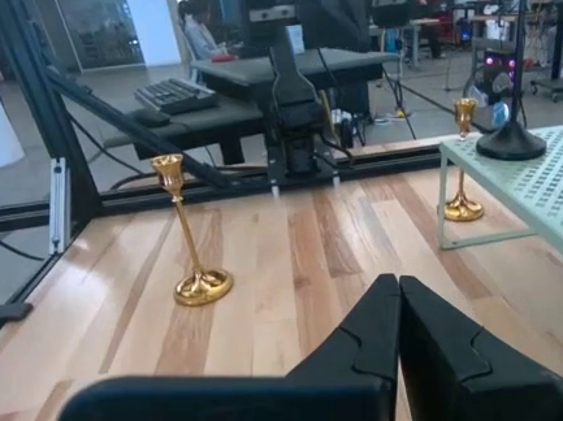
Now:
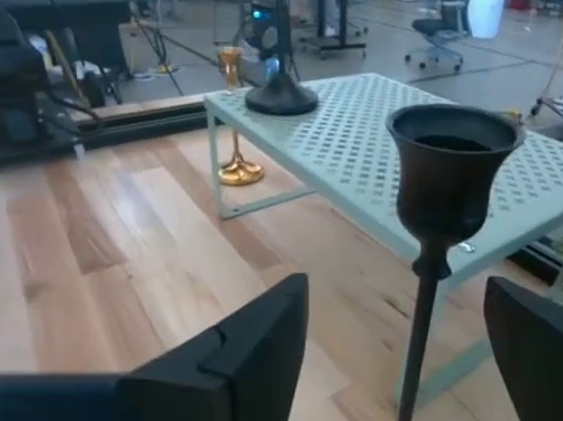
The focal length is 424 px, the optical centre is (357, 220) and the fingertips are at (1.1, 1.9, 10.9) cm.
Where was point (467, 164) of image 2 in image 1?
out of view
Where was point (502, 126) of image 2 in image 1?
out of view
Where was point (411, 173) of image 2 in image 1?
out of view
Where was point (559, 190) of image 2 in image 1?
out of view
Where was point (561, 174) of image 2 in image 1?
out of view
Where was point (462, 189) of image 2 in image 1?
out of view
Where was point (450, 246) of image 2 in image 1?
out of view
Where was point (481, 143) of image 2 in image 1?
out of view
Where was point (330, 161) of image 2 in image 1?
[553, 205]
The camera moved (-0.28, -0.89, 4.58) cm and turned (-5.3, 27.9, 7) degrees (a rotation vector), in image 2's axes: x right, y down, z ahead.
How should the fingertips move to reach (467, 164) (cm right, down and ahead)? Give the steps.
In image 1: out of view, so can't triangulate
Depth by eye ~ 9.4 cm
Right of the camera = (x - centre x) * depth / focal length = (467 - 357) * 9.4 / 424 = 2.4 cm
Down from the camera = (y - centre y) * depth / focal length = (164 - 220) * 9.4 / 424 = -1.2 cm
From the fingertips = (right, down, depth) - fingertips = (2.4, -1.2, 9.4) - (1.1, 1.9, 10.9) = (1.3, -3.1, -1.5) cm
Between the fingers? no
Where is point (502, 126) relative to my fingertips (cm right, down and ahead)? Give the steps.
In image 1: out of view, so can't triangulate
Depth by eye ~ 10.4 cm
Right of the camera = (x - centre x) * depth / focal length = (502 - 357) * 10.4 / 424 = 3.6 cm
Down from the camera = (y - centre y) * depth / focal length = (126 - 220) * 10.4 / 424 = -2.3 cm
From the fingertips = (right, down, depth) - fingertips = (3.6, -2.3, 10.4) - (1.1, 1.9, 10.9) = (2.5, -4.2, -0.5) cm
Between the fingers? no
